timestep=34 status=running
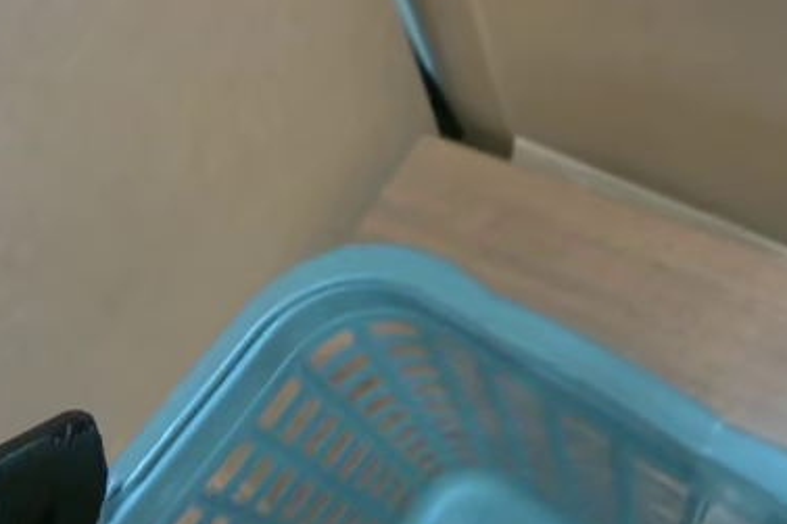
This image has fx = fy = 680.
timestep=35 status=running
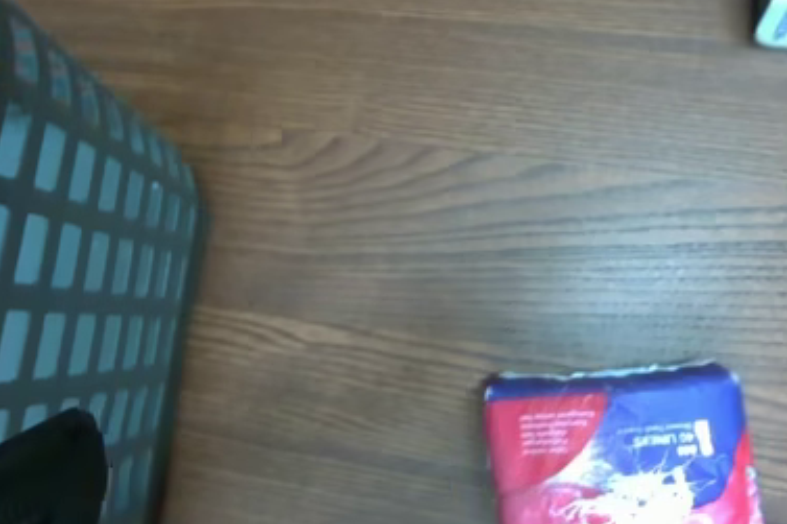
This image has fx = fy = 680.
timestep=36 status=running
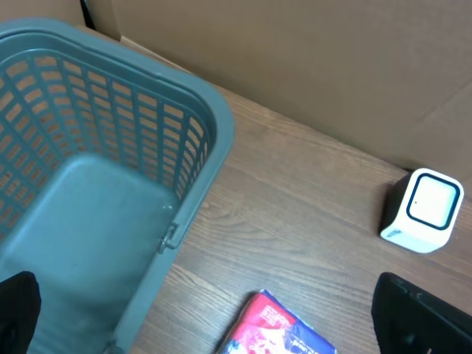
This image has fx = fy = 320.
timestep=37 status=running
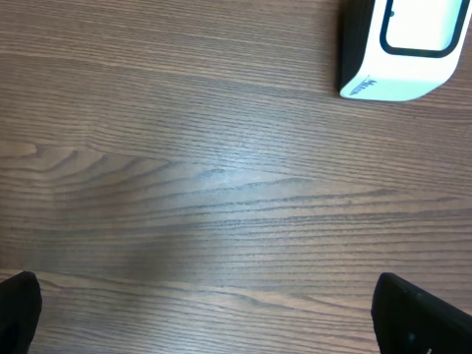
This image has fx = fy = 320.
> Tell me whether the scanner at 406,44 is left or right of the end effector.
right
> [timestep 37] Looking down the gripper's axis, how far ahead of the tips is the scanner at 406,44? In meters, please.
approximately 0.232m
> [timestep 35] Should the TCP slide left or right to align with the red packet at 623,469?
right
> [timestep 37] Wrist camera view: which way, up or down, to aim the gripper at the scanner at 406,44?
up
